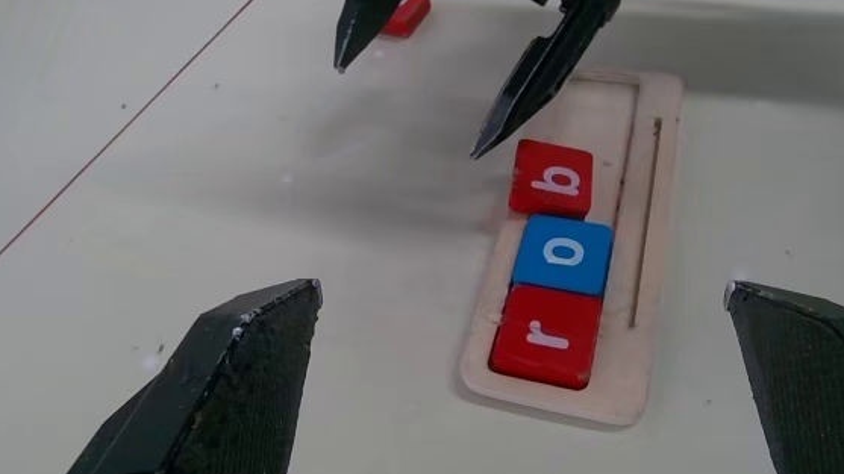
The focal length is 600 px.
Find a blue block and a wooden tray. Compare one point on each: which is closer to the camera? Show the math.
Blue block: pixel (565, 253), depth: about 20.2 cm
Wooden tray: pixel (618, 117), depth: about 25.0 cm
Comparison: 20.2 < 25.0
Closer: blue block
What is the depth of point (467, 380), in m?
0.18
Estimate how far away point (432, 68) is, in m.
0.28
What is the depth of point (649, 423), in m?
0.17
